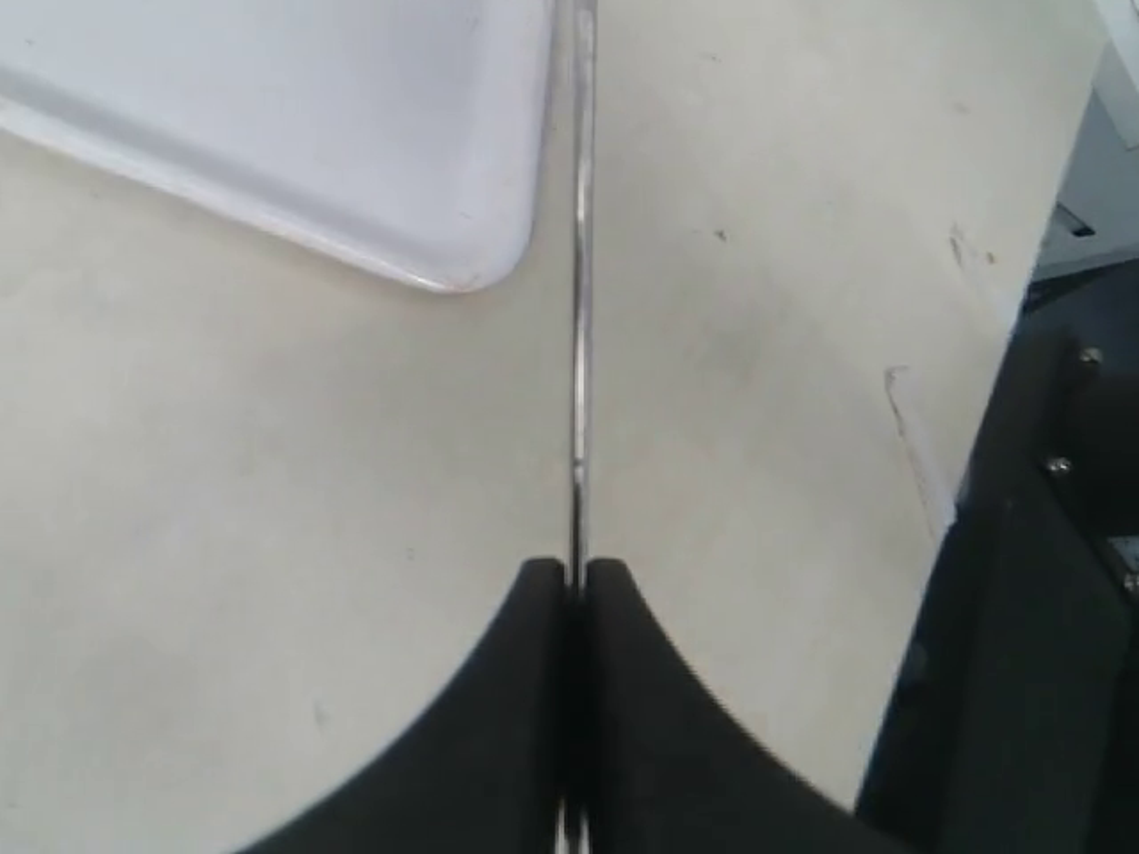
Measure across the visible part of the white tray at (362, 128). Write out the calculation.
Real size: about 12.5 cm
Edges: (50, 145), (540, 145)
Size in pixels = 540 - 50 = 490 px
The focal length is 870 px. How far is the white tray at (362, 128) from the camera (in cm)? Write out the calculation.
Depth = focal length * real size / size in pixels = 870 * 12.5 / 490 = 22.2 cm
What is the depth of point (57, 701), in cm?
16.1
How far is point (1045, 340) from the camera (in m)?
0.405
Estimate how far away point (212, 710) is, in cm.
17.6
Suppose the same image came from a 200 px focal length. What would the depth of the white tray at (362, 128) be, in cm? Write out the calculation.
Depth = focal length * real size / size in pixels = 200 * 12.5 / 490 = 5.1 cm
